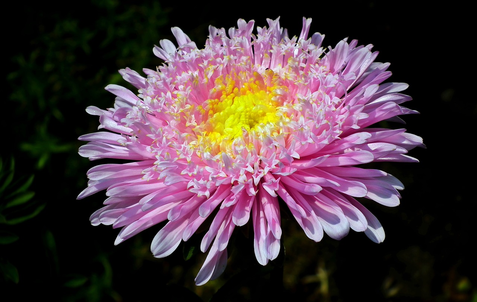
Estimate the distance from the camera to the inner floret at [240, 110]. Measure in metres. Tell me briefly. I'd say 0.158 m.
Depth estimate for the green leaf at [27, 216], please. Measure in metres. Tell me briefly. It's roughly 0.164 m from the lens.
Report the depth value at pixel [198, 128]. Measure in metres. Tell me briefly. 0.152 m from the camera.
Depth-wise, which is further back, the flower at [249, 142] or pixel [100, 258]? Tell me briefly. Pixel [100, 258], by depth.
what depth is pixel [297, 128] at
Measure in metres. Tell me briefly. Pixel [297, 128] sits about 0.142 m away.
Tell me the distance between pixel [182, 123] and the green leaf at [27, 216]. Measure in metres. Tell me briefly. ~0.052 m
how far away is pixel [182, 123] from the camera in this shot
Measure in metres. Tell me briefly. Maybe 0.153 m.
